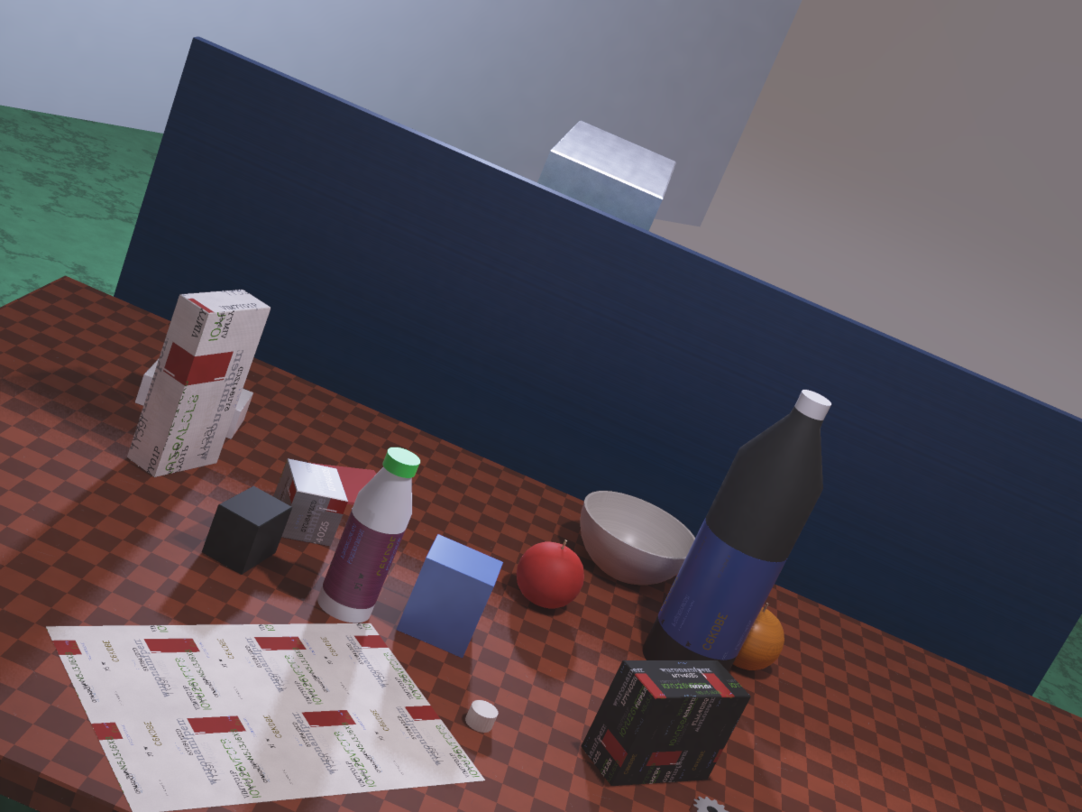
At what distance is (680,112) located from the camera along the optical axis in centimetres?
642.5

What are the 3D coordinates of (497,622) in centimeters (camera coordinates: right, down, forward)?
(-4.2, 20.9, 140.2)

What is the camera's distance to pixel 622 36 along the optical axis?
5.96 m

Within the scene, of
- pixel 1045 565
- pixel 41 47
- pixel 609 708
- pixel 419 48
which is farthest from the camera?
pixel 419 48

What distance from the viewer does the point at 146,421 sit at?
1.39 metres

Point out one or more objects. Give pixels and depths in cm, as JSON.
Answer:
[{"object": "bottle", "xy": [744, 540], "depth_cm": 137.5}, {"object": "cap", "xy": [481, 715], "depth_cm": 121.8}]

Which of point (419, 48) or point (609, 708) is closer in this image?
point (609, 708)

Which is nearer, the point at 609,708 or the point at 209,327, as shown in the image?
the point at 609,708

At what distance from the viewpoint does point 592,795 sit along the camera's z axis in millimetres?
1205

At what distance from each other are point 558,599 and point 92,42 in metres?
3.63

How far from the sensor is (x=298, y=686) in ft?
3.88

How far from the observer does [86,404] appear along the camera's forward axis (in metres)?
1.48

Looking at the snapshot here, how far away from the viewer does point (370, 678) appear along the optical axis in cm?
123.3

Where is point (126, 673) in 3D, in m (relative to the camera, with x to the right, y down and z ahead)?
(-0.316, 0.204, 1.110)

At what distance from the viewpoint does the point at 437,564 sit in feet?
4.24

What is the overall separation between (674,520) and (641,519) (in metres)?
0.04

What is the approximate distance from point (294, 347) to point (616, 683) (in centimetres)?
90.6

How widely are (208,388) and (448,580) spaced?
0.31 metres
